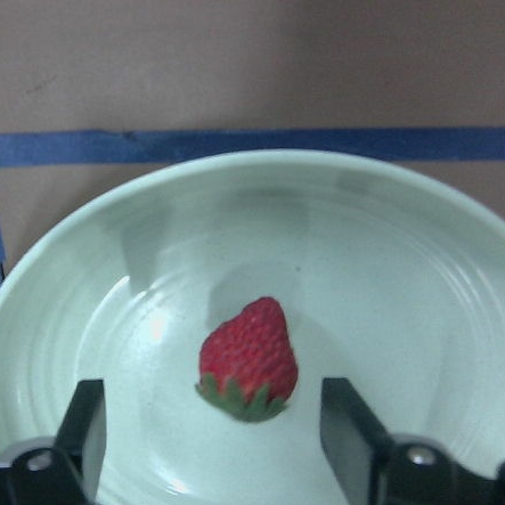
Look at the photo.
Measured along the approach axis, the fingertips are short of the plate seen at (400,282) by 1.3 centimeters.
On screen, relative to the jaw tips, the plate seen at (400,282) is higher.
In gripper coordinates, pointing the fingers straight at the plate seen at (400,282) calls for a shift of 5.7 centimeters to the right and 3.4 centimeters up.
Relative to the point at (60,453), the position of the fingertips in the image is higher.
